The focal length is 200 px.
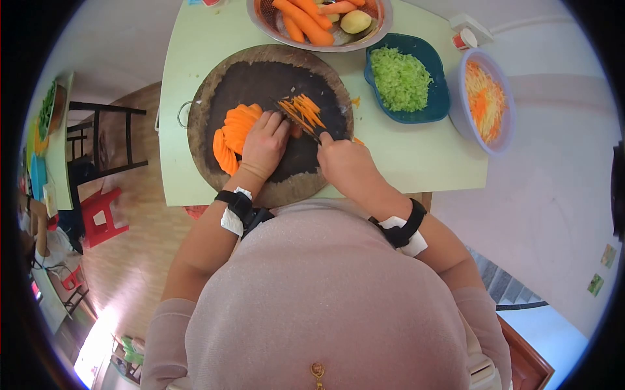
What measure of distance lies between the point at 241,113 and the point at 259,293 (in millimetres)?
310

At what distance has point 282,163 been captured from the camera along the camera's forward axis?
0.39 m

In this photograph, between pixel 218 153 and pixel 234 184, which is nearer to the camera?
pixel 234 184

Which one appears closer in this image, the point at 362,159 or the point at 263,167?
the point at 362,159

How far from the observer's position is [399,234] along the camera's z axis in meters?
0.27

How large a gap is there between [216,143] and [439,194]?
1.25m

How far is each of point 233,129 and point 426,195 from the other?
1.41m

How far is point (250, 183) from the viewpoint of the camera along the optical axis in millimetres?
316

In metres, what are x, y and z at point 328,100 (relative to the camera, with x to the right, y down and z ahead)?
(0.010, -0.181, 0.372)

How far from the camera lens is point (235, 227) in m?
0.28

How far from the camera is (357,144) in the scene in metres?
0.29

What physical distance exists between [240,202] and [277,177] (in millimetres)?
109

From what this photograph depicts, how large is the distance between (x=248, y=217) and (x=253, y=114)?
0.19 metres

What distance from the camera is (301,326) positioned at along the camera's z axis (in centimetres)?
12.7

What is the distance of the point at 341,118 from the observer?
38.4 centimetres

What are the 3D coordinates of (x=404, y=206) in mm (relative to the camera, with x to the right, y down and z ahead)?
(113, 22, 264)

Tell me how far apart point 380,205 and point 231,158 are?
27.6 centimetres

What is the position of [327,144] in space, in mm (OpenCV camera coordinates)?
(6, -67, 284)

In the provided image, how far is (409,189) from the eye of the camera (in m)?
0.47

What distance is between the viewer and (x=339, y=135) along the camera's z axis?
1.277ft
